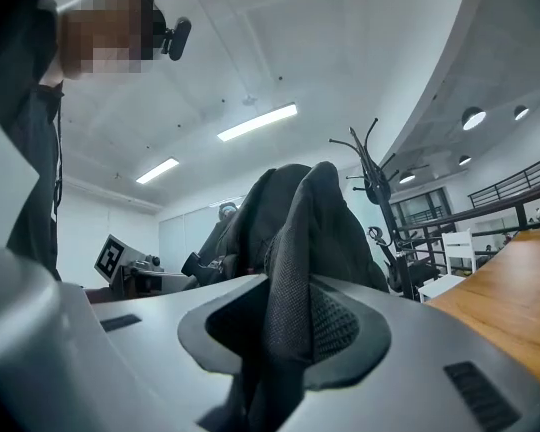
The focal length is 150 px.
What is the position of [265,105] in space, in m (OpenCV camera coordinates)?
(-0.126, -1.937, 2.282)

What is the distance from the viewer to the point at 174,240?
11.318 feet

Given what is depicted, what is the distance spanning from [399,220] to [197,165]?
658.1cm

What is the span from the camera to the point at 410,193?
12.444 ft

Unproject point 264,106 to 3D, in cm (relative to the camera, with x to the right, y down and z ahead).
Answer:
(-14.4, -192.7, 229.9)

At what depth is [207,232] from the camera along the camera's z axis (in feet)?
10.441

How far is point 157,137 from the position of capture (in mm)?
2569

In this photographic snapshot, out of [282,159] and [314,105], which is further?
[282,159]

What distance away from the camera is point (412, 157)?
10.009ft

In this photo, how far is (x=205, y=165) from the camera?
11.132 ft

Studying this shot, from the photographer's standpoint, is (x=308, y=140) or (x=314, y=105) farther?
(x=308, y=140)

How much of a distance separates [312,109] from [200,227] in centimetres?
333.8

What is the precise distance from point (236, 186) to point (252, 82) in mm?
1993

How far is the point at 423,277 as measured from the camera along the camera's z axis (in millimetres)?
1000

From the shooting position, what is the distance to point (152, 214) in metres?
3.801

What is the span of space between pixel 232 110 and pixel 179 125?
42.99 inches

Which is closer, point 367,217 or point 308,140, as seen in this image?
point 367,217

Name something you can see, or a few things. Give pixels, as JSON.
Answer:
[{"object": "coat rack", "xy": [363, 164]}]
